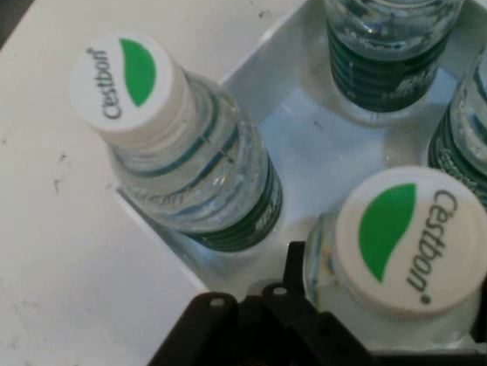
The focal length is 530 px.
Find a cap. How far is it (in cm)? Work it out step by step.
Pixel: (414, 245)
Edge pixels: (413, 167), (413, 316)
Span in pixels = 316 - 167 = 149 px
Physical span ~ 4.0 cm
Distance from the camera = focal length * physical span / span in pixels = 530 * 4.0 / 149 = 14.2 cm
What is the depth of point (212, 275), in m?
0.329
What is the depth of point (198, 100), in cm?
17.2
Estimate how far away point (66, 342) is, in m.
0.333
